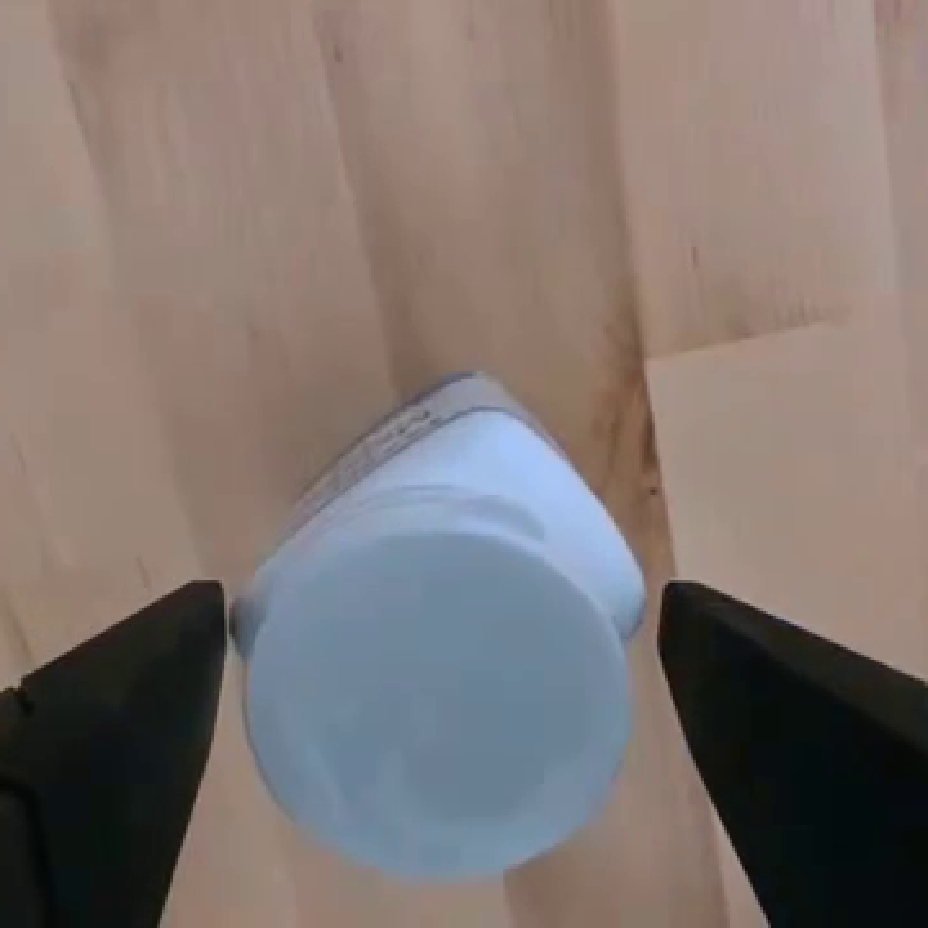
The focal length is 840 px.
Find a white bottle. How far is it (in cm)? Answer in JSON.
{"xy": [439, 607], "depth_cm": 7.7}
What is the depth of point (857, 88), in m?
0.140
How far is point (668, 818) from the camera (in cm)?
17.3
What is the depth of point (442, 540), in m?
0.077
